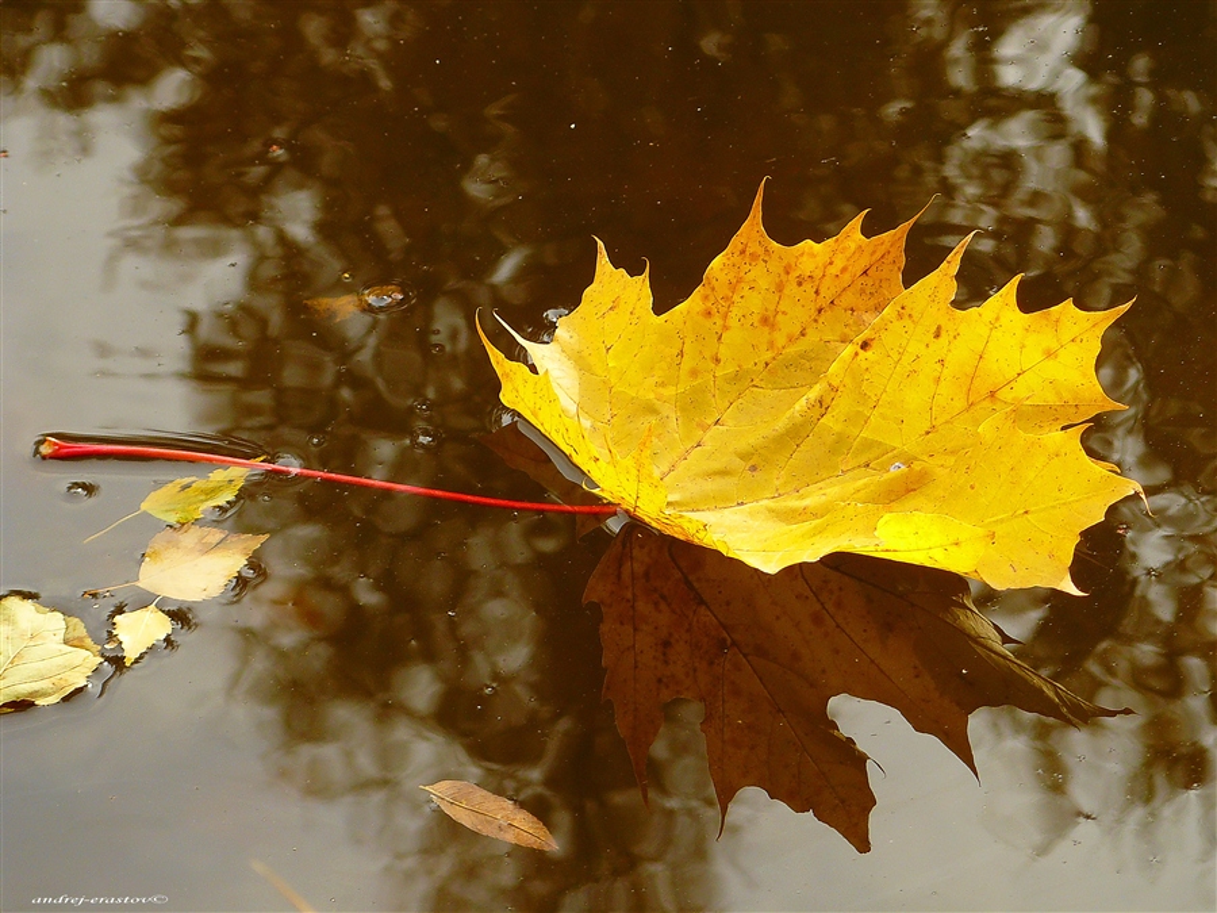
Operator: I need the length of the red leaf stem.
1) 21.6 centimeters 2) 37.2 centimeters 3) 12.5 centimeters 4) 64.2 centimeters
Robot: 3
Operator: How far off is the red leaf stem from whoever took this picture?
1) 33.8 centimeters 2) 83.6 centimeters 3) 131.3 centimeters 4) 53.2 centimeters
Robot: 1
